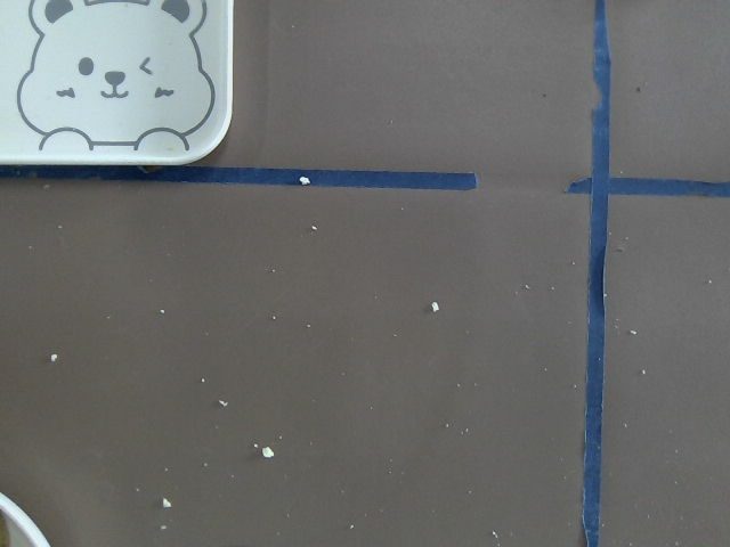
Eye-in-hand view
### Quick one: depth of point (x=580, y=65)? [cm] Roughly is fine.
Looks like 31 cm.

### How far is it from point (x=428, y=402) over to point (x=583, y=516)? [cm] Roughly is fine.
Estimated: 11 cm.

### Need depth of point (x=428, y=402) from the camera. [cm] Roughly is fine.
That's 31 cm.

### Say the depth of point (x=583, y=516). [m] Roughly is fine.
It's roughly 0.30 m from the lens.

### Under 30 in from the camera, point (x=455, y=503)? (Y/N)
Y

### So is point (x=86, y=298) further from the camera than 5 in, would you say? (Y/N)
Y

